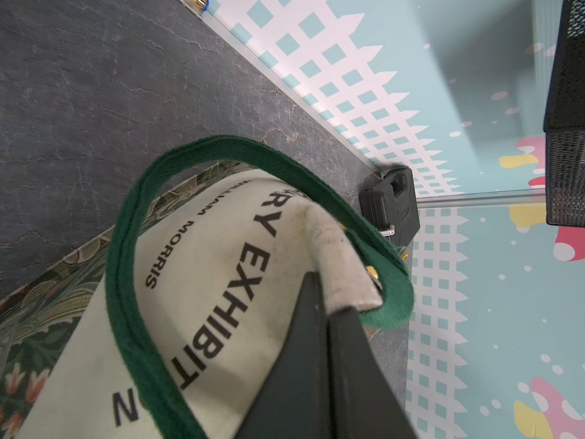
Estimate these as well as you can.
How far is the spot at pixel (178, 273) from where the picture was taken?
~0.104 metres
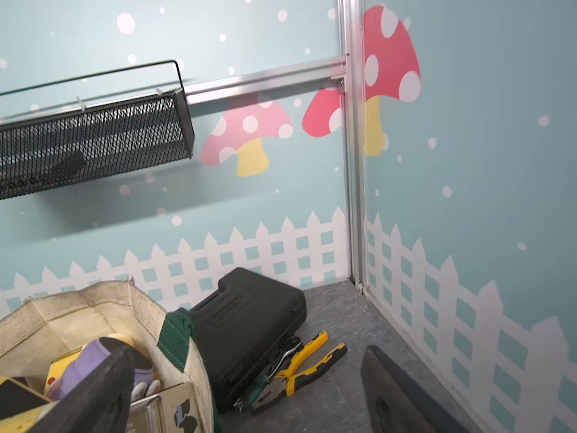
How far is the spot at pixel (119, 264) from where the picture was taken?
~0.543 metres
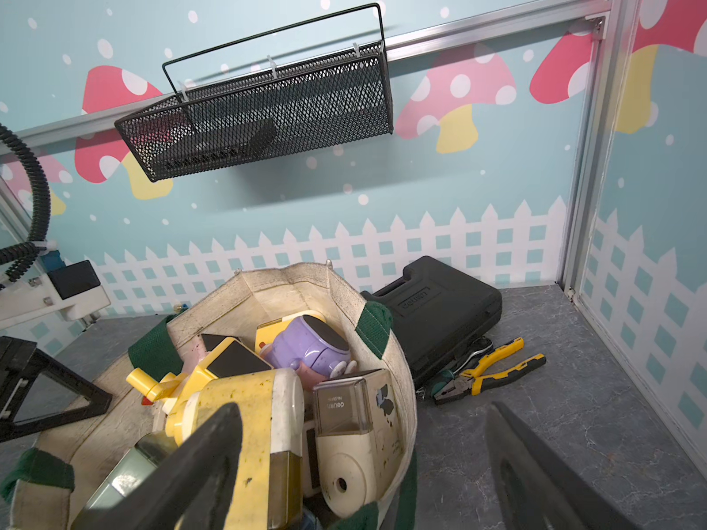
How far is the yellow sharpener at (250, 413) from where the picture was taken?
~0.187 metres
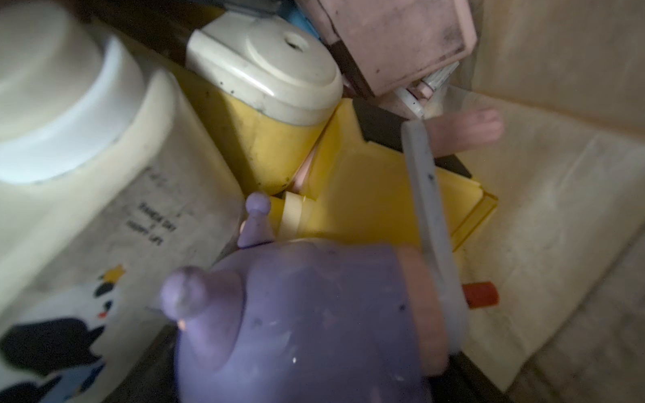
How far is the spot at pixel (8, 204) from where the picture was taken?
~0.057 metres
